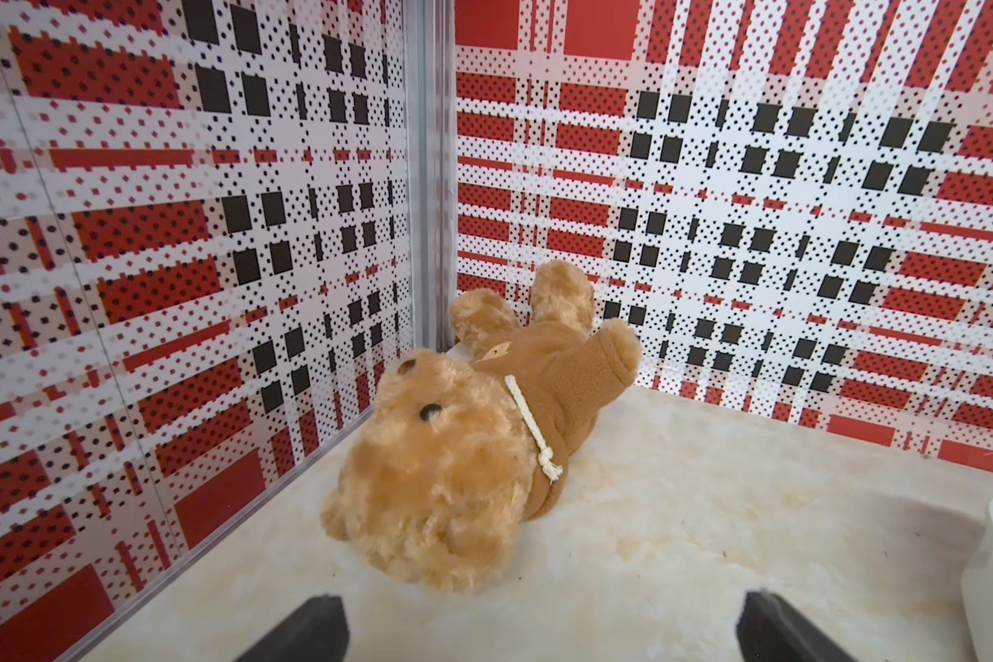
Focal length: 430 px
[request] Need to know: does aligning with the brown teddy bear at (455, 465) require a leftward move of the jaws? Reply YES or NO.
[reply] YES.
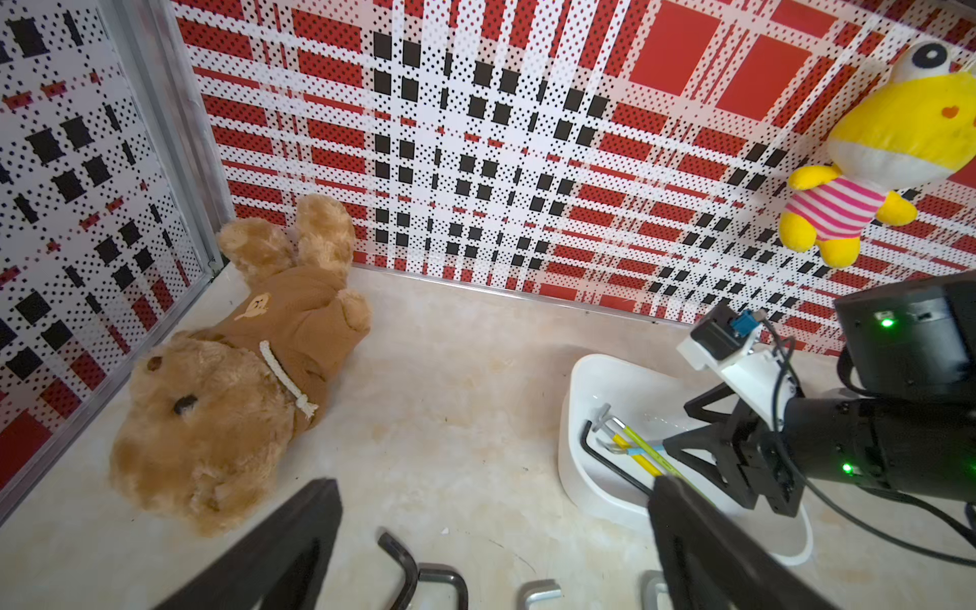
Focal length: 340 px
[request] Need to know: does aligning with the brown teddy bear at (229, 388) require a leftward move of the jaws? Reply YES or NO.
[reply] YES.
